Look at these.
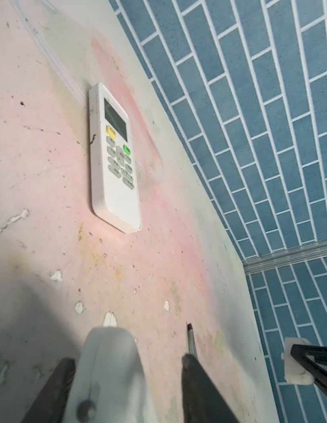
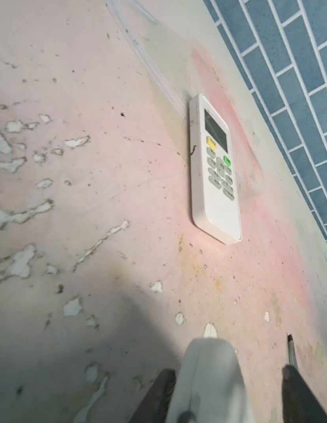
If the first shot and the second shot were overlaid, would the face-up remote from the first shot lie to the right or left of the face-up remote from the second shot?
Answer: Left
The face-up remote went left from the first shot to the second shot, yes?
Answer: No
